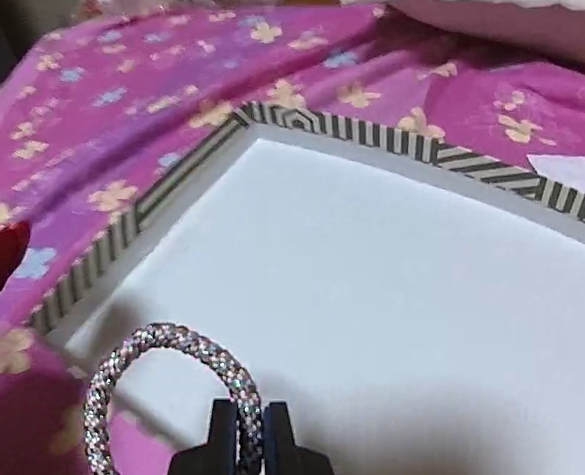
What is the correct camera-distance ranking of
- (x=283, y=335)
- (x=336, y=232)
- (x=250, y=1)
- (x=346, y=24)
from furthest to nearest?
1. (x=250, y=1)
2. (x=346, y=24)
3. (x=336, y=232)
4. (x=283, y=335)

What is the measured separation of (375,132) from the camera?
28.8 centimetres

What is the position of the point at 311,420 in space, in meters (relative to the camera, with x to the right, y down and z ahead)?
(0.010, 0.084, 0.193)

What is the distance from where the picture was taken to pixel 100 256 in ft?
0.816

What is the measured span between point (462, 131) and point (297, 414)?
0.257m

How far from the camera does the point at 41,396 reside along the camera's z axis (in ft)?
0.721

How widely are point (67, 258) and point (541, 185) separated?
32.3cm

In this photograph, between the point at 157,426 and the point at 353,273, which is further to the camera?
the point at 353,273

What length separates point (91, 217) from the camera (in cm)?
32.4

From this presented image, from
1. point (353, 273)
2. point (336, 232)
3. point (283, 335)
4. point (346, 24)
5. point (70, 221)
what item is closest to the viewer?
point (283, 335)

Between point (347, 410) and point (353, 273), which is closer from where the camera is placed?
point (347, 410)

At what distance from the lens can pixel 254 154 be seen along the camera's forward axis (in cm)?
33.9

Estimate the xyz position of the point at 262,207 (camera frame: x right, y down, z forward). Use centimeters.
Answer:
(-2.0, -2.0, 29.6)

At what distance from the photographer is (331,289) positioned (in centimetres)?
24.3

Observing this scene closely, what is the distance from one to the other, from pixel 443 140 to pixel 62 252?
304 millimetres

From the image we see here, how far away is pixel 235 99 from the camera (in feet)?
1.328

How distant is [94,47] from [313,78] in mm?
402

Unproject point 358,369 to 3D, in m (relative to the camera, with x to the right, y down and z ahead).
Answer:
(0.033, 0.064, 0.208)

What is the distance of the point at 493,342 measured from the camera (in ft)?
0.678

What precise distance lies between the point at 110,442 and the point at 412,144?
9.92 inches

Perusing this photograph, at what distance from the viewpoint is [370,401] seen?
0.196 metres

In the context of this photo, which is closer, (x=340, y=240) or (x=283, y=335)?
(x=283, y=335)

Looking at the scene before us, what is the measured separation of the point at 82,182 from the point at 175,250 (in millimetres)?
134
